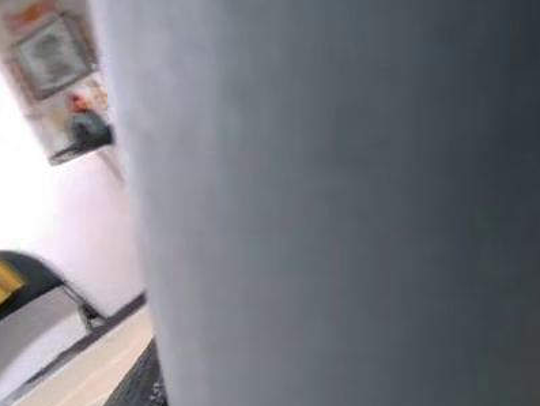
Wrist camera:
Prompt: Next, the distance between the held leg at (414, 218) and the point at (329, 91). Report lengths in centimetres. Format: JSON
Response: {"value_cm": 1.2}

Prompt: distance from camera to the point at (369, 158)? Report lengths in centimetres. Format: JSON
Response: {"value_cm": 4.1}

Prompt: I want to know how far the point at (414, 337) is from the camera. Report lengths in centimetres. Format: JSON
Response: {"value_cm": 4.6}

